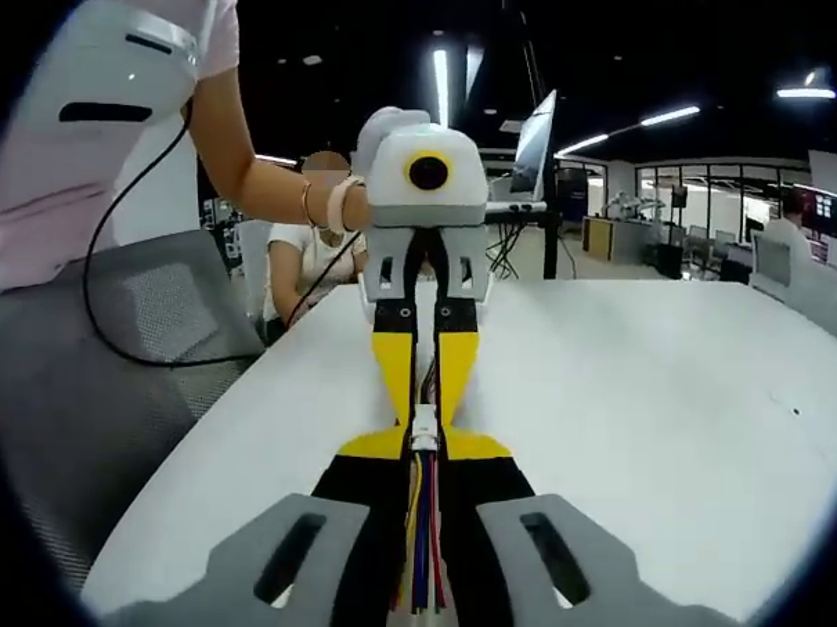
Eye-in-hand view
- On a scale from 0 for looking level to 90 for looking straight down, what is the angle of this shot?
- ~21°.
